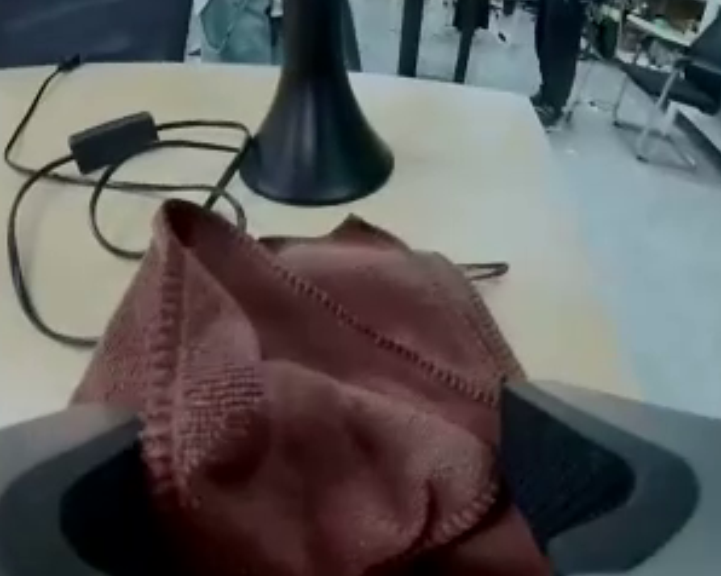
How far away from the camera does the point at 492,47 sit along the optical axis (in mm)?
3028

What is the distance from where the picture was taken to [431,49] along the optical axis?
112.78 inches

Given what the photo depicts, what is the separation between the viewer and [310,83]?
160 millimetres

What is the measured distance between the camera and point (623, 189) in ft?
4.90

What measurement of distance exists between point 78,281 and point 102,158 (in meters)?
0.10

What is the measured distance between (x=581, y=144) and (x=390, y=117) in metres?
2.06

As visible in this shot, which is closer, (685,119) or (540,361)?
(540,361)

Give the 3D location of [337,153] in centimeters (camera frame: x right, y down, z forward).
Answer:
(-1.2, -6.9, 17.9)

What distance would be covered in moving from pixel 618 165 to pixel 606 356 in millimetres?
2069

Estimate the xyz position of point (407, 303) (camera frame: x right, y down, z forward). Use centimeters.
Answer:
(1.4, 0.5, 11.2)

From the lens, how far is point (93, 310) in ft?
0.44

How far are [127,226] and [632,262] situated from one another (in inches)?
60.34

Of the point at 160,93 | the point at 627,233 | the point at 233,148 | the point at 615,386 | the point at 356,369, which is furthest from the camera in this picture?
the point at 627,233

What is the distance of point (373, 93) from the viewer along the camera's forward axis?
0.29 m

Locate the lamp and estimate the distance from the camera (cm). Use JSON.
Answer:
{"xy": [315, 112], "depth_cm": 16.7}

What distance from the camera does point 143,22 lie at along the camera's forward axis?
365 millimetres

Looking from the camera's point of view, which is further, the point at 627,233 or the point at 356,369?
the point at 627,233

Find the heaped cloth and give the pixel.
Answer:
(306, 366)

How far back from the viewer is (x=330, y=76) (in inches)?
6.32
